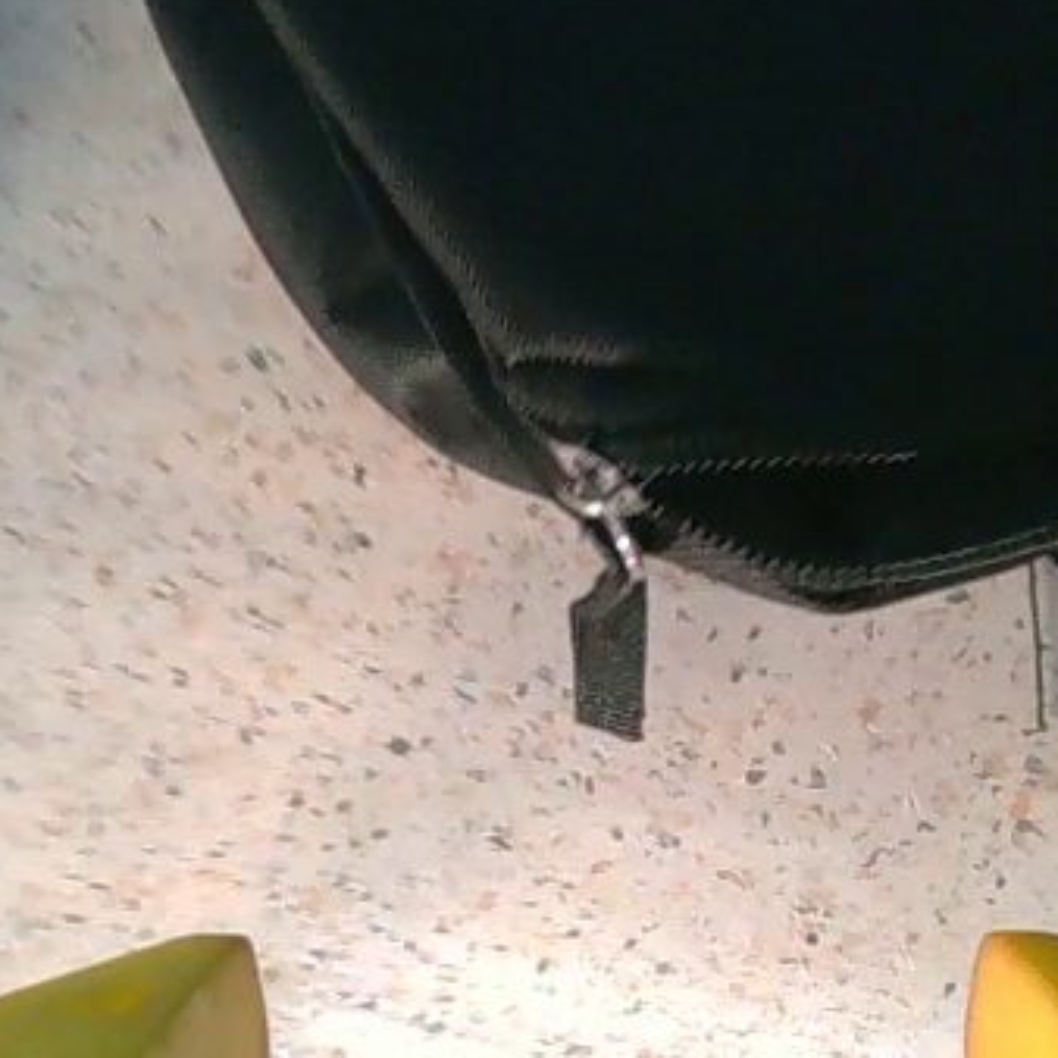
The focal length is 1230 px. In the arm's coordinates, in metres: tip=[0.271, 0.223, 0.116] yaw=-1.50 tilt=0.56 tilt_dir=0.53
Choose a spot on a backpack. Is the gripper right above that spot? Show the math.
Backpack: pixel (906, 126)
Going straight down, the gripper lands at: (790, 782)
Gap right in the picture: about 0.022 m
Gap up in the picture: about 0.084 m
Picture right, in the arm's axes = (cos(yaw), sin(yaw)) = (cos(-1.50), sin(-1.50)) = (0.071, -0.997)
Picture up, in the arm's axes = (-sin(yaw), cos(yaw)) = (0.997, 0.071)
Move = gap right * picture right + gap up * picture up = 0.022 * (0.071, -0.997) + 0.084 * (0.997, 0.071) = (0.085, -0.016) m
Target = tip + move = (0.271, 0.223) + (0.085, -0.016) = (0.356, 0.207) m
Length of the move = sqrt(0.085^2 + (-0.016)^2) = 0.086 m
Lined up (within 0.02 m)? 0.086 >= 0.02, so no
